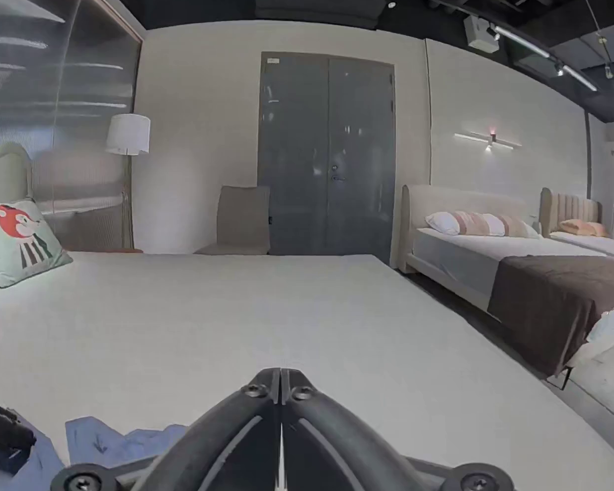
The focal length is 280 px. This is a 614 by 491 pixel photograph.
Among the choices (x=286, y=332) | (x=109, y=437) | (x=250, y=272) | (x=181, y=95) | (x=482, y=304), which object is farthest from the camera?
(x=181, y=95)

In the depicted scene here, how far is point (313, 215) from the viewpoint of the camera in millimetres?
2896

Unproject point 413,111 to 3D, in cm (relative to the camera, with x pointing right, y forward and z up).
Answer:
(120.3, 280.9, 149.4)

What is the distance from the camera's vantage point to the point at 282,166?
9.056 ft

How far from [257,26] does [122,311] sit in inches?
123.86

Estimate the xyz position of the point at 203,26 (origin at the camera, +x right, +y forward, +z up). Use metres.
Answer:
(-1.089, 2.360, 2.437)

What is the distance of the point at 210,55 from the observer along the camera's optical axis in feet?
8.021

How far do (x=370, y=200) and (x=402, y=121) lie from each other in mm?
972

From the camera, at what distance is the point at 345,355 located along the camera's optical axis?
50.5 centimetres

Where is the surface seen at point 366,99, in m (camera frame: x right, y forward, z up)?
(0.658, 2.735, 1.559)

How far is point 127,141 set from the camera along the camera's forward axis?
1823 millimetres

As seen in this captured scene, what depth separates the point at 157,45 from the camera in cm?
233.0

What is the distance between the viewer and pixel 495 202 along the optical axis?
2861mm

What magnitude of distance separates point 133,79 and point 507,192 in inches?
184.48

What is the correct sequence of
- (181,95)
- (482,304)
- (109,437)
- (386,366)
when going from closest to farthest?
(109,437) < (386,366) < (482,304) < (181,95)

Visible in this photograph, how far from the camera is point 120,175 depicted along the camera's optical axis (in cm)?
235.2

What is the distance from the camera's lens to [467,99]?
9.245ft

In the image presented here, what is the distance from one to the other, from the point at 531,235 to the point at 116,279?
359.6 cm

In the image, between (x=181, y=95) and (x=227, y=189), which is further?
(x=181, y=95)

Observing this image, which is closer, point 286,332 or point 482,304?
point 286,332

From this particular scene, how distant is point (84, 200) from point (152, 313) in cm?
193.8

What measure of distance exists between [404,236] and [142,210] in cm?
278.1
